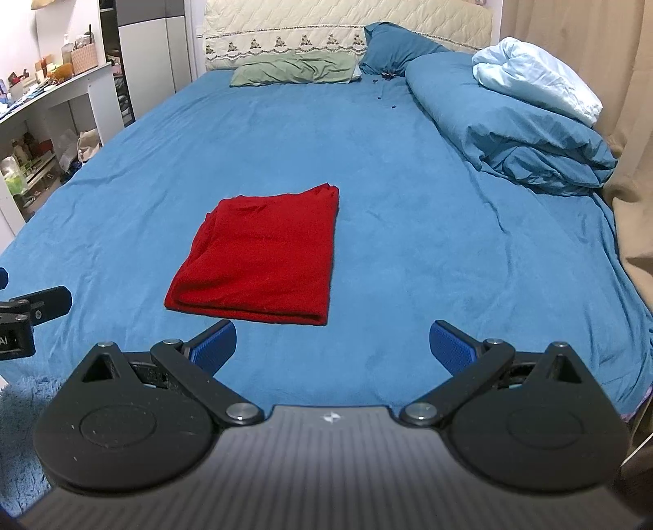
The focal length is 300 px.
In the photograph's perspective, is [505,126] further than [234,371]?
Yes

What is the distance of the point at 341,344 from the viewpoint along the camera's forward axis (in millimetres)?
392

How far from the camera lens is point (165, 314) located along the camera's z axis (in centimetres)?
42.4

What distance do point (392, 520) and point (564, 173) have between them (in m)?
0.887

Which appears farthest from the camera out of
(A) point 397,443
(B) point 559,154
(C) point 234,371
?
(B) point 559,154

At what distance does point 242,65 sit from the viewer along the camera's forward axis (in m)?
1.469

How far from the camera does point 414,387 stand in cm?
34.3

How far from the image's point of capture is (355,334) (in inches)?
15.90

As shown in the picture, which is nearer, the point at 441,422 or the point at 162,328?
the point at 441,422

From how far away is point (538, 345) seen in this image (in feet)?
1.208

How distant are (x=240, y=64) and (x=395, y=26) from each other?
3.128ft

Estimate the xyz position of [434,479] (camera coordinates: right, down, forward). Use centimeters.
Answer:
(1.8, 3.8, 4.1)

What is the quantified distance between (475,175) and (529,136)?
192mm

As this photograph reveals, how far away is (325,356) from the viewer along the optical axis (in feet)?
1.241

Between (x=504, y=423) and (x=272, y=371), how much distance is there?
34.6 centimetres

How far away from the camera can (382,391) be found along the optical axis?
34.1cm

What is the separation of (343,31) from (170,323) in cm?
178.2

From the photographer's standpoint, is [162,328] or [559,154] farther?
[559,154]

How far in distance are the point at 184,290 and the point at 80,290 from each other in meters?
0.270

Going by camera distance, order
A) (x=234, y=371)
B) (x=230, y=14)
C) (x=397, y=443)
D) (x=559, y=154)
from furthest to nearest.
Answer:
(x=230, y=14) → (x=559, y=154) → (x=234, y=371) → (x=397, y=443)

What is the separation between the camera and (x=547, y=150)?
0.618 meters

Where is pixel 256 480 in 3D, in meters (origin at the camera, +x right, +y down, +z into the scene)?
(-0.013, 0.038, 0.042)

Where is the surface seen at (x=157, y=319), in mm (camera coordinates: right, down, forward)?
(-272, 88, 416)
